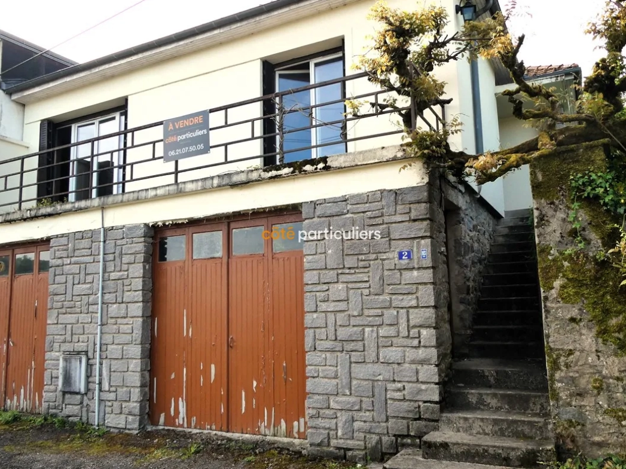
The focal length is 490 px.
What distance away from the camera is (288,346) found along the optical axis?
226 inches

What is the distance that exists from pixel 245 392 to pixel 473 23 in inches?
190

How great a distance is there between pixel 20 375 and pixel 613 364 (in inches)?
315

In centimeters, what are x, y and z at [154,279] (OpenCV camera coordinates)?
(-217, 62, 682)

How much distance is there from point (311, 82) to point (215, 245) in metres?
2.89

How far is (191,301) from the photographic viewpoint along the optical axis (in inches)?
256

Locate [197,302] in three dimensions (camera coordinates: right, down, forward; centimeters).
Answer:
(-150, 88, 645)

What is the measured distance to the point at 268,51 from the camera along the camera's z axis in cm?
744

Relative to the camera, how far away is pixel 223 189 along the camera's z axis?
20.4 ft

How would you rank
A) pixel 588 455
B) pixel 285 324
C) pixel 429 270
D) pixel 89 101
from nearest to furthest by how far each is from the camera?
pixel 588 455, pixel 429 270, pixel 285 324, pixel 89 101

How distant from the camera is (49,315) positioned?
735 centimetres

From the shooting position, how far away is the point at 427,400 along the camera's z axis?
4.73m

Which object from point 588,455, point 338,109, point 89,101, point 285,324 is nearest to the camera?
point 588,455

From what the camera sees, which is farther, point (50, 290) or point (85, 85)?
point (85, 85)

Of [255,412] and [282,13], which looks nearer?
[255,412]

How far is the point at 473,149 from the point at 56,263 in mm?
6255

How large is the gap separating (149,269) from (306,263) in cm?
251

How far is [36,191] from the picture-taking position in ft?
31.0

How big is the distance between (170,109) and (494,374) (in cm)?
628

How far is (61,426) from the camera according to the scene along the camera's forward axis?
688cm

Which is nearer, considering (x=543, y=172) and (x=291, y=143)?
(x=543, y=172)

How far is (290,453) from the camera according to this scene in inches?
212

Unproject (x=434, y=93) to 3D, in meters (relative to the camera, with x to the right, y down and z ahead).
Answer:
(1.25, -1.44, 5.03)
